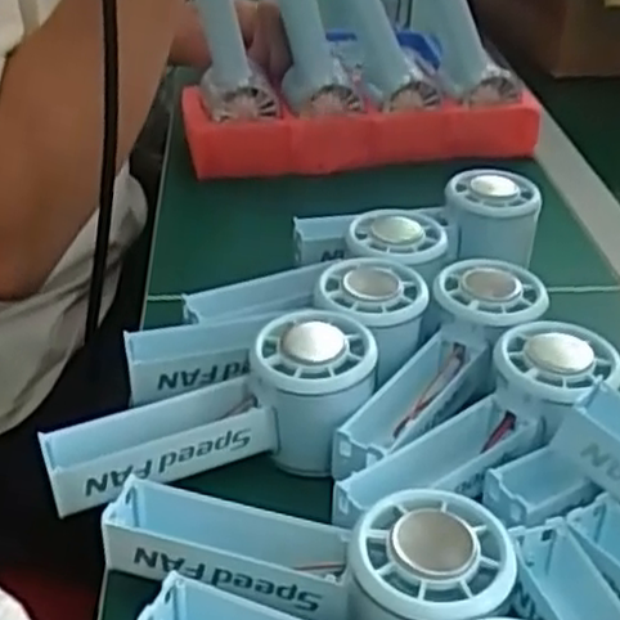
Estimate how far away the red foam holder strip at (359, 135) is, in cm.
74.2
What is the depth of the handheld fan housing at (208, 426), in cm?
41.3
